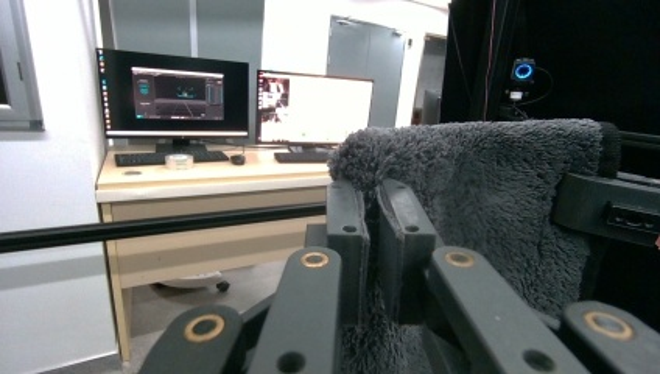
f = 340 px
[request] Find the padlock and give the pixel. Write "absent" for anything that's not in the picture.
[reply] absent
[request] I want the one farther from the camera, the spot at (151, 14) or the towel at (498, 203). Write "absent" for anything that's not in the picture.
[reply] spot at (151, 14)
